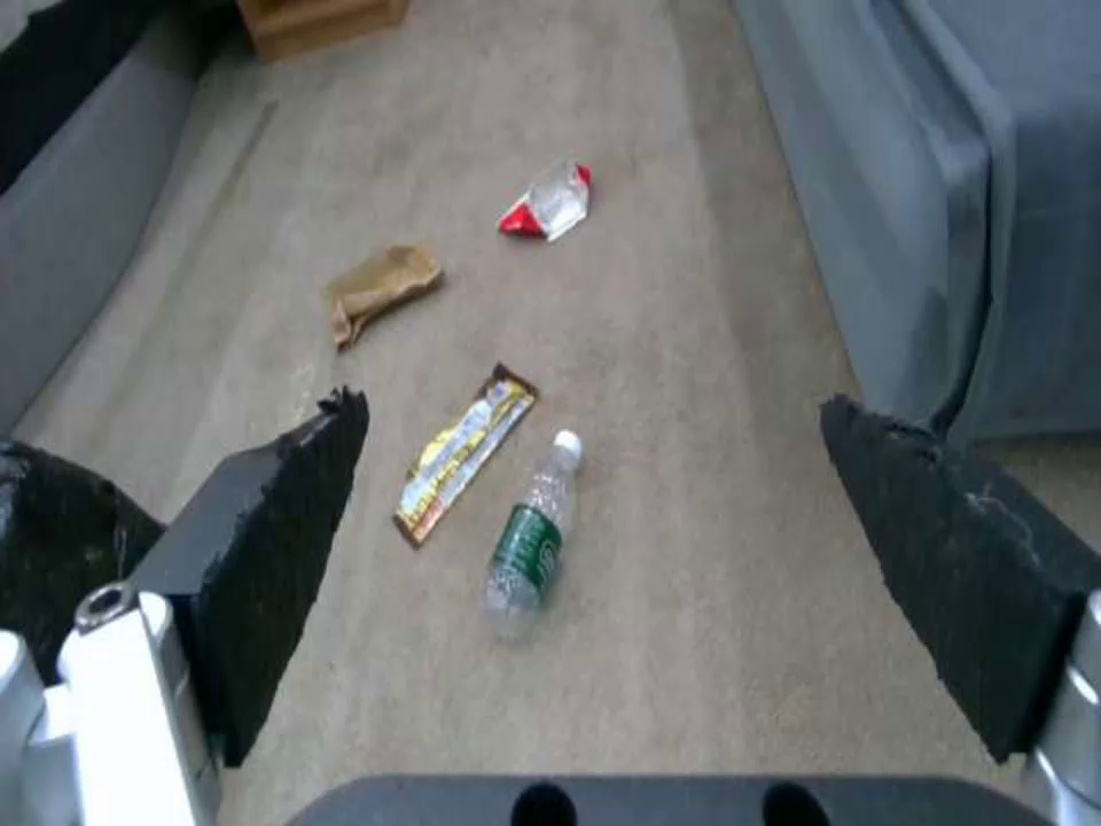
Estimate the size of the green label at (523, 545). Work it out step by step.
True span ~ 6.0 cm
Endpoints: (501, 536), (558, 561)
Span in pixels = sqrt((558 - 501)**2 + (561 - 536)**2) = 62 px
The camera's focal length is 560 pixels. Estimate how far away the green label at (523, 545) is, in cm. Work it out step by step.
Depth = focal length * true span / span in pixels = 560 * 6.0 / 62 = 54.2 cm
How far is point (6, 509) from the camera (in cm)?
40.6
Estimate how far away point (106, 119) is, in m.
1.112
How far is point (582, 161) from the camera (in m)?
0.962
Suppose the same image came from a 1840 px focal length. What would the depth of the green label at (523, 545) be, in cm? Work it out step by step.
Depth = focal length * true span / span in pixels = 1840 * 6.0 / 62 = 178.1 cm
